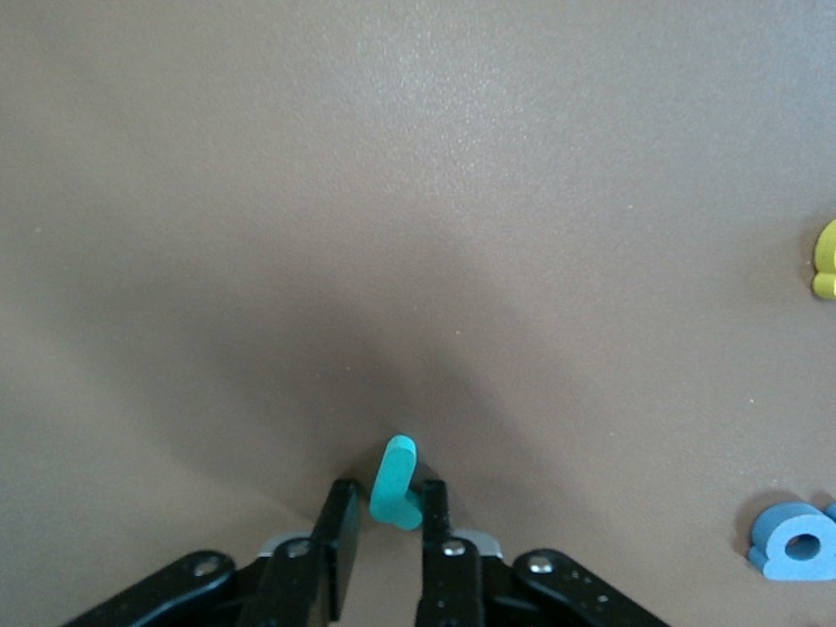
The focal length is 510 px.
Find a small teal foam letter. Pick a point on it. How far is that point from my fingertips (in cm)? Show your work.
Where the fingertips would meet: at (390, 510), depth ≈ 16.4 cm
Small teal foam letter: at (397, 481), depth ≈ 14.4 cm
Forward = object depth − fingertip depth = 14.4 − 16.4 = -2.0 cm
Right of the fingertips ≈ 0.3 cm
Down from the fingertips ≈ -1.6 cm
Straight-line distance = √(forward² + right² + down²) = √((-2.0)² + 0.3² + (-1.6)²) = 2.6 cm
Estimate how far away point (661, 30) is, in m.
0.133
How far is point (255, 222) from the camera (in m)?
0.139
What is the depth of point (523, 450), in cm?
15.5
